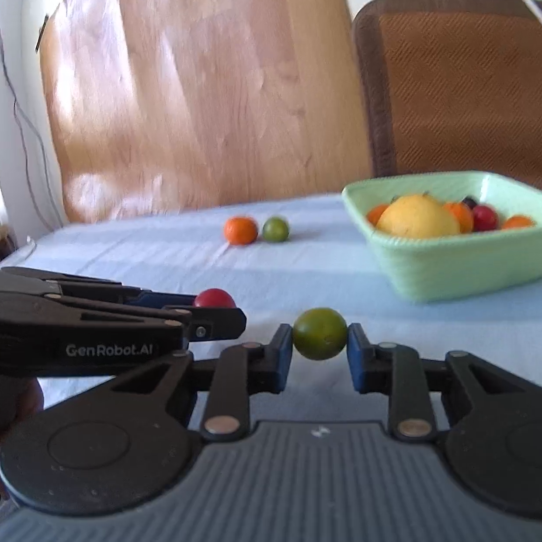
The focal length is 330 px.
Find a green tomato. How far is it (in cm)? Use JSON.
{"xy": [320, 333], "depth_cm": 13.3}
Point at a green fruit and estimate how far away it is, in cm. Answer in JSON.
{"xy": [276, 230], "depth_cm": 33.9}
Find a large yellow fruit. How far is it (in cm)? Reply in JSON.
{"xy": [418, 216], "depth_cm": 21.0}
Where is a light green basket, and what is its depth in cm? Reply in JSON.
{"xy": [465, 266], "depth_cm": 18.9}
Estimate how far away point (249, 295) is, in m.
0.26
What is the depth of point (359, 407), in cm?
14.7
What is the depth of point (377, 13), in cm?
34.8
